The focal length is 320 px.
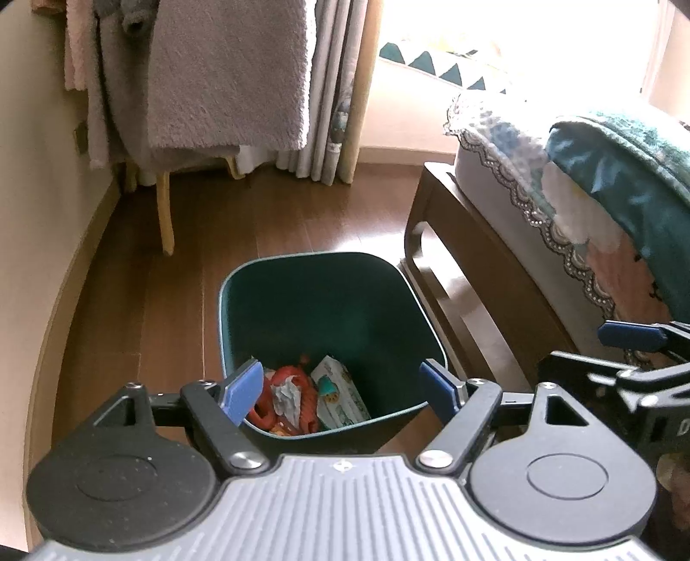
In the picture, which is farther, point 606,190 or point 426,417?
point 426,417

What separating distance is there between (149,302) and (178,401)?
71.1 centimetres

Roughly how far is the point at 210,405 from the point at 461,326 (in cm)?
76.3

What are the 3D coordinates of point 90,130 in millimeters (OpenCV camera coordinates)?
(-613, -362, 519)

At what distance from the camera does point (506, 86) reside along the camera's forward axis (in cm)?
171.4

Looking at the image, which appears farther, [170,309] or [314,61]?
[314,61]

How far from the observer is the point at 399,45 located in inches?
54.32

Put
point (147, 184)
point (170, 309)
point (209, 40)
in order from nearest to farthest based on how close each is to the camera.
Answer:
1. point (209, 40)
2. point (170, 309)
3. point (147, 184)

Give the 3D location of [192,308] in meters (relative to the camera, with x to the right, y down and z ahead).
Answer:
(-0.353, 0.059, 0.668)

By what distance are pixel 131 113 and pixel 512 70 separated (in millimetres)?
2210

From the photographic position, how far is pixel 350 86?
1293mm

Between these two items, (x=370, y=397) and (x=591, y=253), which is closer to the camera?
(x=591, y=253)

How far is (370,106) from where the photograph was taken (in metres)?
1.472

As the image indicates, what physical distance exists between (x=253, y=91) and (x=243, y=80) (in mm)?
33

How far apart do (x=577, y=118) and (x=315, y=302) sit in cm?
54.8

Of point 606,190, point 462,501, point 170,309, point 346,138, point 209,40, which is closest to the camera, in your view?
point 462,501

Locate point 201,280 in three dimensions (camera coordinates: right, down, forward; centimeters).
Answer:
(-35.8, -0.5, 73.2)

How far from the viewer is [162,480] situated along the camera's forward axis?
46 mm

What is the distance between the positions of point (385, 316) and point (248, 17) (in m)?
0.631

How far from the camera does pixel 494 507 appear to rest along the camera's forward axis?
0.042 meters

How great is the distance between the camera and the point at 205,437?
0.067m

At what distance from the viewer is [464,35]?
145.5 cm

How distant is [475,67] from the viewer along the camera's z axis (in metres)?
1.584
